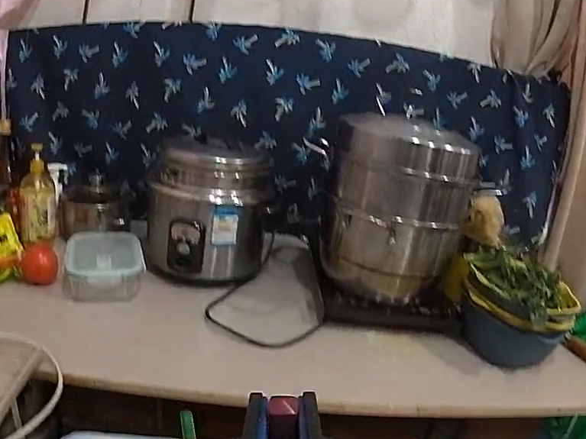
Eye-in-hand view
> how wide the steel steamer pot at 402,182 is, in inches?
~10.0 in
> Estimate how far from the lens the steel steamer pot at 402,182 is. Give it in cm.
~75.0 cm
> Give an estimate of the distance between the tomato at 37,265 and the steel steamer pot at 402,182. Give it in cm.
~68.0 cm
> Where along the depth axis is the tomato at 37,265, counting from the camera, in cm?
~80.6 cm
